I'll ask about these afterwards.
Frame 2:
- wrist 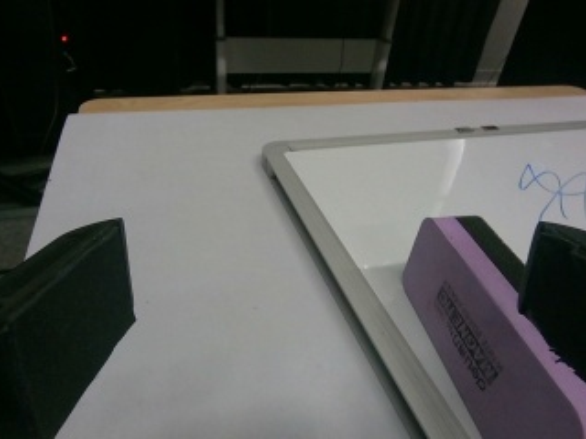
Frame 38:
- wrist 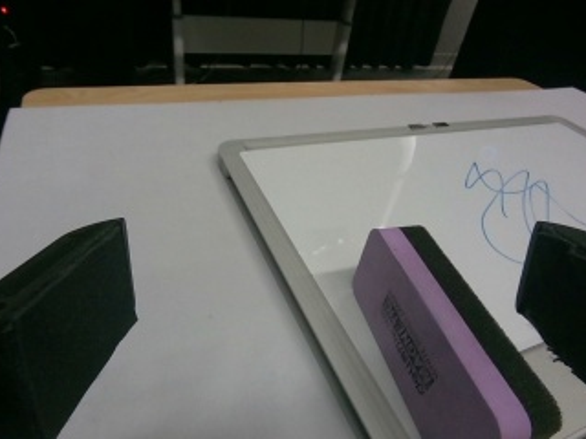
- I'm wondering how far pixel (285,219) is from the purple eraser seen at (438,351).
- 14.4 centimetres
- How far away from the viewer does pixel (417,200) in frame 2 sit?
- 30.2 centimetres
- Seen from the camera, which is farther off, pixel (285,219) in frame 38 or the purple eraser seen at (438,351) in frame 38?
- pixel (285,219) in frame 38
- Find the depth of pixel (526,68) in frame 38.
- 120.7 centimetres
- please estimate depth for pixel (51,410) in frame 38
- 6.2 centimetres
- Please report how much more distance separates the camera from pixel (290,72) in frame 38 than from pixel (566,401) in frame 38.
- 174.2 centimetres
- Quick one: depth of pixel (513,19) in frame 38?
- 126.7 centimetres
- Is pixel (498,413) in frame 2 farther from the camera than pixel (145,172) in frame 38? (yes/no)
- no
